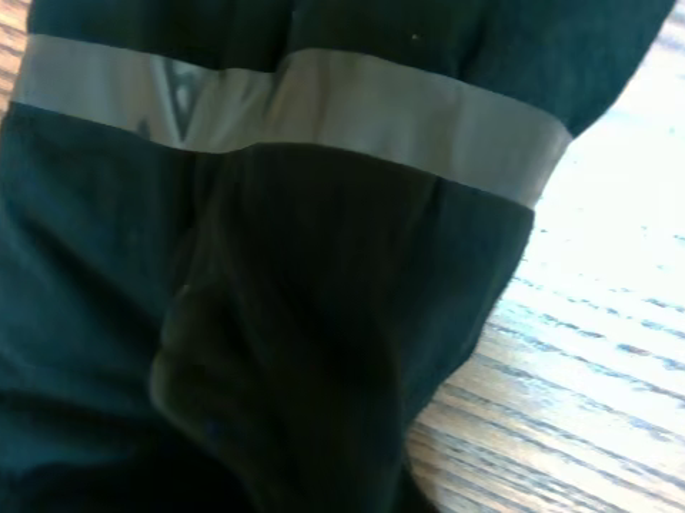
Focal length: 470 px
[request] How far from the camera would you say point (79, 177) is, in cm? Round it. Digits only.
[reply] 10
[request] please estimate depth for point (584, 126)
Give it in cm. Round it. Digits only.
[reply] 9
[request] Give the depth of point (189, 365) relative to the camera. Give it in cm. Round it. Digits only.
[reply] 9
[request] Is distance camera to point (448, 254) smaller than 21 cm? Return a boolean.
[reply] True
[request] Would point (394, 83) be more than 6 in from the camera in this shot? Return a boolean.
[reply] False
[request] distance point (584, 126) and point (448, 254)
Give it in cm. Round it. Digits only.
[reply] 4
